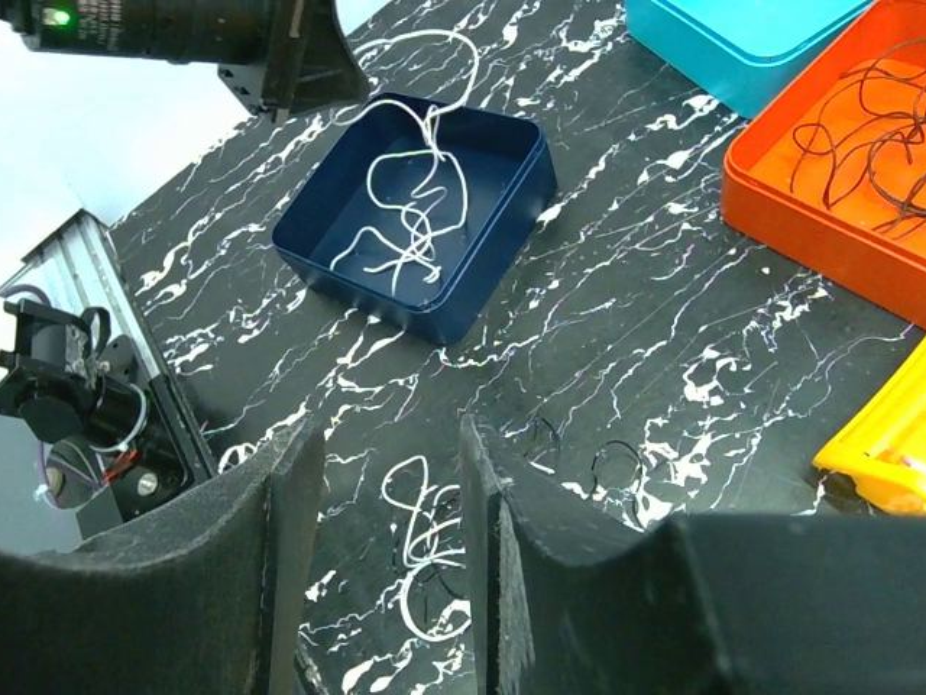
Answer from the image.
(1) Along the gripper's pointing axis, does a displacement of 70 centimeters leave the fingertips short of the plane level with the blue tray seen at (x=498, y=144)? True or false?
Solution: false
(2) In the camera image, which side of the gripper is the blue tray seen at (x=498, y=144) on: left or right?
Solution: right
